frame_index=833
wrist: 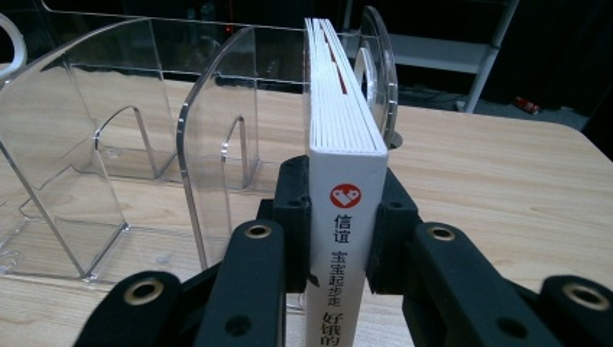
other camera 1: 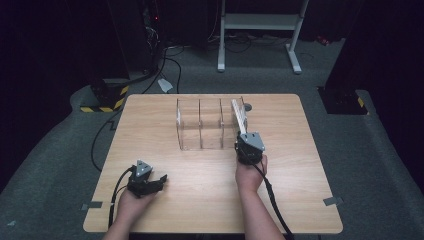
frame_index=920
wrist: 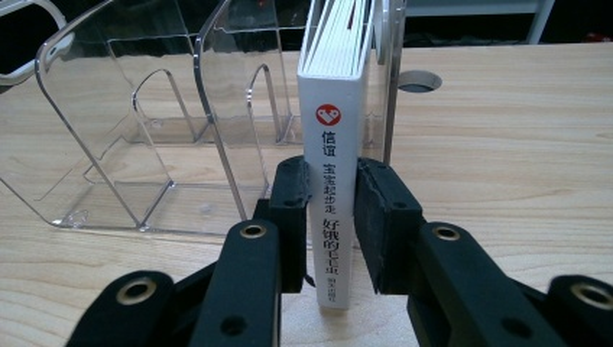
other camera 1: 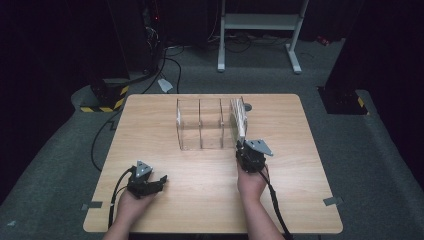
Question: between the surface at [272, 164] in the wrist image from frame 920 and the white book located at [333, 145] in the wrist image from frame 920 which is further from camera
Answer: the surface at [272, 164] in the wrist image from frame 920

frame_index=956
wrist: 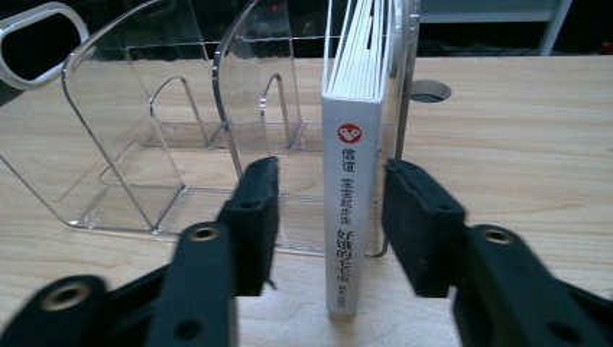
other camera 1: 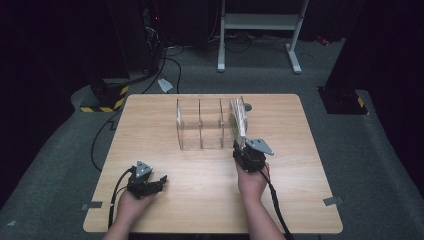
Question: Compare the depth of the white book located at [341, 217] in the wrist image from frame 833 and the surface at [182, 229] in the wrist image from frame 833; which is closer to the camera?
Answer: the white book located at [341, 217] in the wrist image from frame 833

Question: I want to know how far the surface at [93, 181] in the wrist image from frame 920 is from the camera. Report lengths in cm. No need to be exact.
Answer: 27 centimeters

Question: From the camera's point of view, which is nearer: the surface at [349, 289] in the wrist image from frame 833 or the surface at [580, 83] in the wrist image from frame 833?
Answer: the surface at [349, 289] in the wrist image from frame 833

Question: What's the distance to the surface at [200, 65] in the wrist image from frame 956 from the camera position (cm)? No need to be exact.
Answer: 26 centimeters

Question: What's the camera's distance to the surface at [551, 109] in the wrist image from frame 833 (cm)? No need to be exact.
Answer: 193 centimeters

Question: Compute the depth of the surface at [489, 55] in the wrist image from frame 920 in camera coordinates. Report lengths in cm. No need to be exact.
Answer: 35 centimeters

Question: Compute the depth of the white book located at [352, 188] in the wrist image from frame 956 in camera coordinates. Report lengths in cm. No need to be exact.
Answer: 9 centimeters

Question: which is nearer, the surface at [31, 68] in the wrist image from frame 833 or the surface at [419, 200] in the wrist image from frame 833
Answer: the surface at [31, 68] in the wrist image from frame 833

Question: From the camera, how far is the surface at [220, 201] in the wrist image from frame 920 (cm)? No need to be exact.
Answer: 23 centimeters

